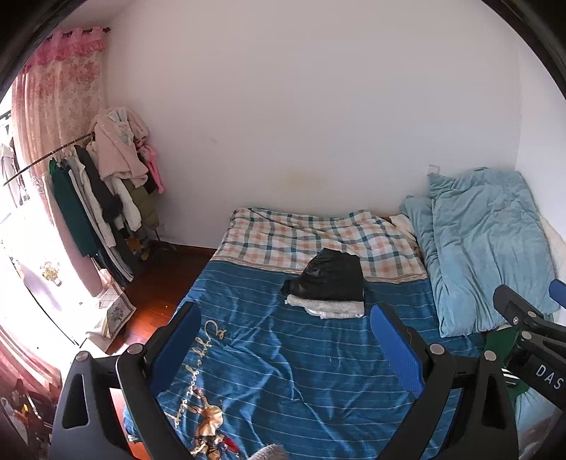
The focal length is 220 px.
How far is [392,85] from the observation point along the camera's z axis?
0.866 m

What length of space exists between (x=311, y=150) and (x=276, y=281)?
760 millimetres

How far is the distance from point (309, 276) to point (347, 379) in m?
0.433

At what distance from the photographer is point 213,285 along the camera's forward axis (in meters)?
0.935

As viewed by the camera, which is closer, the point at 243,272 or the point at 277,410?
the point at 277,410

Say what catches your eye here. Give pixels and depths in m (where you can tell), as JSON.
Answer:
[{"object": "clothes rack", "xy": [96, 191]}, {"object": "folded black garment", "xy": [331, 277], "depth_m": 0.842}, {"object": "folded pale grey-white garment", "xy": [327, 309], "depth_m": 0.781}, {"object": "blue striped bedsheet", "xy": [318, 372], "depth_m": 0.615}]

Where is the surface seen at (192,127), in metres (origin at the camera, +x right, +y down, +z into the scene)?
(-0.626, -0.754, 1.276)

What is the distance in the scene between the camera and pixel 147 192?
143.4cm

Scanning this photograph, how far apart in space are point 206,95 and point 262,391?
5.135 ft

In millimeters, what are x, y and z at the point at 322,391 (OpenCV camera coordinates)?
(119, 477, 557)

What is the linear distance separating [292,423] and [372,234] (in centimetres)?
93.9

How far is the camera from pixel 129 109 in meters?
1.241

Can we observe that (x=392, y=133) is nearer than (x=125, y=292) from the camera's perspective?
Yes

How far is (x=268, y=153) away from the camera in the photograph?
1.269 meters

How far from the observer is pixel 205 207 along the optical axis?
1.619 meters

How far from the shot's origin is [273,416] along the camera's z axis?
49.5cm

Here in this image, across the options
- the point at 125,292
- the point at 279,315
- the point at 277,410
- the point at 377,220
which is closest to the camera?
the point at 277,410

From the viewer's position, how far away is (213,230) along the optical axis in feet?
5.688
